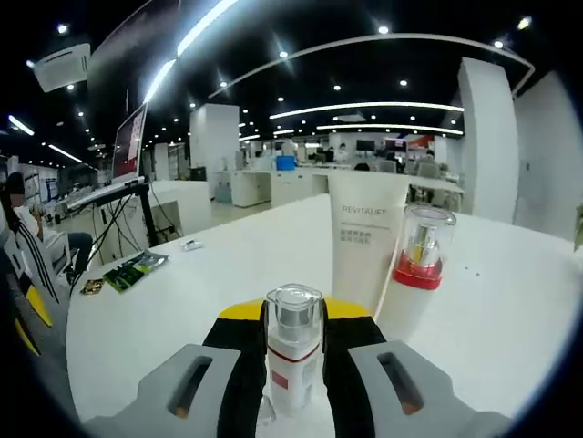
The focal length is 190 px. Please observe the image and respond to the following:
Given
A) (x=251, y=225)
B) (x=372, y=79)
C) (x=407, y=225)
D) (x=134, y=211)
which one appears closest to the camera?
(x=407, y=225)

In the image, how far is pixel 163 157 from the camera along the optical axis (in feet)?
15.479

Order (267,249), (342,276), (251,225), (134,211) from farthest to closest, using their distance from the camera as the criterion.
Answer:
(134,211), (251,225), (267,249), (342,276)

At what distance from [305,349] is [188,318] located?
0.200 meters

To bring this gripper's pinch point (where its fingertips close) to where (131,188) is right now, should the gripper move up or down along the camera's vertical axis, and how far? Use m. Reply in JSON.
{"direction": "up", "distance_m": 0.130}

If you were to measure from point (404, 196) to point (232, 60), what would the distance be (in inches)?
145.01

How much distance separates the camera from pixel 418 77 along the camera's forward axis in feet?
7.858

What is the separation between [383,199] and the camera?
12.4 cm

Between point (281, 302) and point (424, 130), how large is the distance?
6351mm

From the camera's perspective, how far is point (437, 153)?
14.009ft

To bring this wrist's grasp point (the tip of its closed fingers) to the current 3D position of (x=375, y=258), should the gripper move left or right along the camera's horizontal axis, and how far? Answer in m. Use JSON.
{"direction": "right", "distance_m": 0.050}

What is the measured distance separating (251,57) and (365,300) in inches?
143.53

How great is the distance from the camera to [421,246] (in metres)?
0.107

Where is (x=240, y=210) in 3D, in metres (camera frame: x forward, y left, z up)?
(3.595, 1.019, 0.100)

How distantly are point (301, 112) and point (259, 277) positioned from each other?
570.2 centimetres

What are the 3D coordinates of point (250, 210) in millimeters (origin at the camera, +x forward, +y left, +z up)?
(3556, 793, 98)

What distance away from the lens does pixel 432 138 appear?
4.312m

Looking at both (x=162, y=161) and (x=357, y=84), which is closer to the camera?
(x=357, y=84)

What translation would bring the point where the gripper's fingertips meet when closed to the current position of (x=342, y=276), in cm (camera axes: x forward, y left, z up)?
(1.7, -2.8, 0.7)

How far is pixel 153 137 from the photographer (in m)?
4.387

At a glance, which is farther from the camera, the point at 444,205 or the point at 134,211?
the point at 444,205

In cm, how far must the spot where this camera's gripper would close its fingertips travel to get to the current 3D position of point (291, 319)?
3.3

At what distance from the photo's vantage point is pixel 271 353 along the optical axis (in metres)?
0.101

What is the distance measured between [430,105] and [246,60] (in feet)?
13.848

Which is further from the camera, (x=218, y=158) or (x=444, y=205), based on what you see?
(x=218, y=158)

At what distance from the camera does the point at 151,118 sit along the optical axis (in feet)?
12.571

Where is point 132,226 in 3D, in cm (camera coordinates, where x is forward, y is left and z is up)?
(129.0, 145.0, -10.1)
